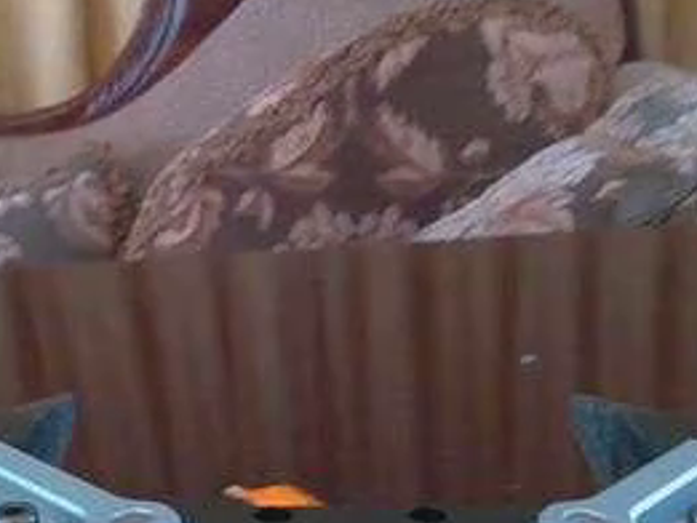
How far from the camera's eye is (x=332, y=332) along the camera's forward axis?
0.50 metres

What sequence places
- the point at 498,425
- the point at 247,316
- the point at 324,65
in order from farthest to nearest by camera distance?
the point at 324,65 > the point at 247,316 > the point at 498,425

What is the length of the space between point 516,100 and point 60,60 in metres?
1.18

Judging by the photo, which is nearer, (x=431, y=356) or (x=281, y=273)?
(x=431, y=356)

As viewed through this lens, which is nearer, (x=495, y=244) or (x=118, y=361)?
(x=118, y=361)

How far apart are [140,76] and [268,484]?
4.809ft

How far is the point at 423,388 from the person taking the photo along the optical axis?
0.44 m

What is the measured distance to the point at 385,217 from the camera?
149.8cm

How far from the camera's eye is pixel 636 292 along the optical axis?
1.755 feet

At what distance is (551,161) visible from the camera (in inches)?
50.87

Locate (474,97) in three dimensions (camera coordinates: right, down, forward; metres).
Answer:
(0.176, -0.234, 1.485)

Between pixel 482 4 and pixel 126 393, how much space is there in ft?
3.85

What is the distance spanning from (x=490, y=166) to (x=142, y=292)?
987 millimetres

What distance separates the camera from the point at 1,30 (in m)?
2.24

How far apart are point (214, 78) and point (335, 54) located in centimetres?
27.6

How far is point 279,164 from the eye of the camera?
1.51 meters

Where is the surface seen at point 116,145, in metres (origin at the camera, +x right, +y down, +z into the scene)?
(-0.382, -0.191, 1.688)

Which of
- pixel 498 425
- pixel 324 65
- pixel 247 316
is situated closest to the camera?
pixel 498 425

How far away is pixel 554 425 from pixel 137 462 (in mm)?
159

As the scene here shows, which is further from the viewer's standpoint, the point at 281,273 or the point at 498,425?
the point at 281,273

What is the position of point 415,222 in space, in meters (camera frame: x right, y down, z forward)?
(0.093, -0.057, 1.494)

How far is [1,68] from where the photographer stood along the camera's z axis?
2267 mm

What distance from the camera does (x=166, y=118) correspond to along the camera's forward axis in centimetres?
171.8
